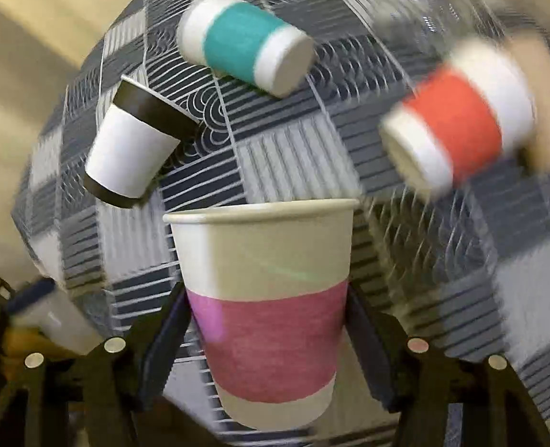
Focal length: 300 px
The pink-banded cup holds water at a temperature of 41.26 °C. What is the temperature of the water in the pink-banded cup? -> 41.26 °C
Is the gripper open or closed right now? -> The gripper is open, with its two fingers spread apart on either side of a cup.
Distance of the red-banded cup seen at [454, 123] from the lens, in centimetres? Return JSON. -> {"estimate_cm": 12.1}
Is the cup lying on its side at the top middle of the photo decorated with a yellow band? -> No, the band on that cup is teal, not yellow.
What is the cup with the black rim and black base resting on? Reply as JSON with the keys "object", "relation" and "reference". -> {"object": "black and white cup", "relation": "on", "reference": "patterned cloth"}
